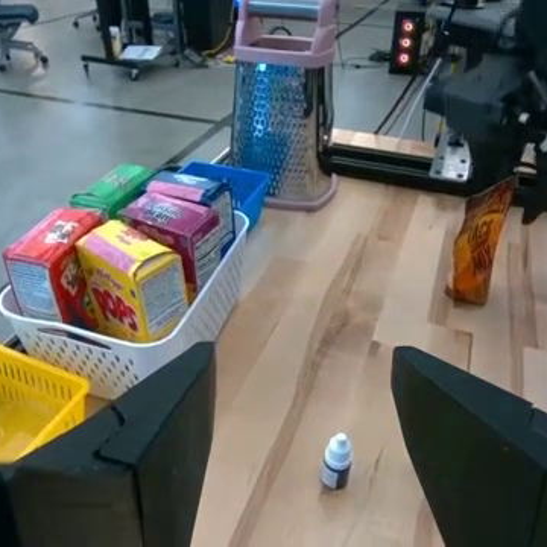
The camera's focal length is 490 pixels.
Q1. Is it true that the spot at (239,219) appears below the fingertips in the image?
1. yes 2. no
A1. 2

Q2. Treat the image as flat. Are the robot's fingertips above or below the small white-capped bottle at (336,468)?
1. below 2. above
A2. 2

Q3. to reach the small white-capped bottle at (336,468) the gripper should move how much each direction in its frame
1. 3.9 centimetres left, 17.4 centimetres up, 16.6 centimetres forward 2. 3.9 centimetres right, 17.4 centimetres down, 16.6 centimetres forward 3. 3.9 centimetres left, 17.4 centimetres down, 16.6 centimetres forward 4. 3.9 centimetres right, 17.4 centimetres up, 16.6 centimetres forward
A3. 2

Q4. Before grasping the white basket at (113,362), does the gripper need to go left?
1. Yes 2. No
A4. 1

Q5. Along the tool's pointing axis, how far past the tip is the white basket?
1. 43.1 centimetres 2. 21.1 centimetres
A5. 2

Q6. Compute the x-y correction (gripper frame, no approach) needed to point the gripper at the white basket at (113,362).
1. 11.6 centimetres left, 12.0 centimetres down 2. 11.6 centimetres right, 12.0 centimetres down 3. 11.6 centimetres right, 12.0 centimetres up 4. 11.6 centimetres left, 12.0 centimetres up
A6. 1

